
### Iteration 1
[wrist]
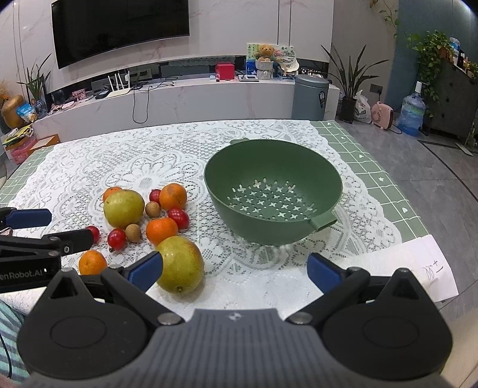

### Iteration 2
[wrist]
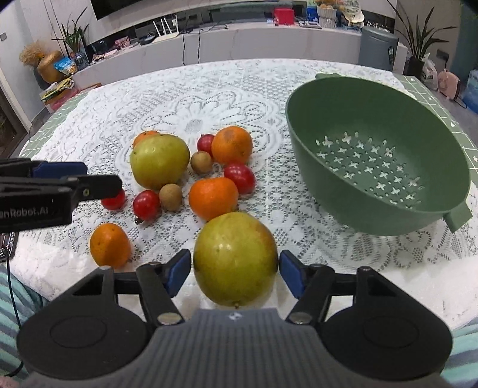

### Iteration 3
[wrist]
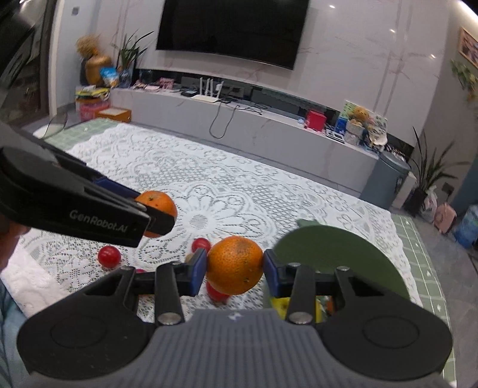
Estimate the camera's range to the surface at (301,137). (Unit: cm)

About 149.6 centimetres.

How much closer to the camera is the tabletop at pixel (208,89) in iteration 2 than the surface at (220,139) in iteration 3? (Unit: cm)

129.5 centimetres.

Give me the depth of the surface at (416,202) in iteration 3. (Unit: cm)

About 142.9 centimetres.

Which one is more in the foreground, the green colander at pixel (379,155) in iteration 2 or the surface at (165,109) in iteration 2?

The green colander at pixel (379,155) in iteration 2.

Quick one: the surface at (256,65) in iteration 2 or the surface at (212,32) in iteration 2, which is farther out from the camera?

The surface at (212,32) in iteration 2.

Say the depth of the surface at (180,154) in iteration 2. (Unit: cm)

About 23.2 centimetres.

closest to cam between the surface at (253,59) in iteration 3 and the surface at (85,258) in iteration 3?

The surface at (85,258) in iteration 3.

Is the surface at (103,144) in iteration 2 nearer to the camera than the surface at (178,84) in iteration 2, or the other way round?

The surface at (103,144) in iteration 2.

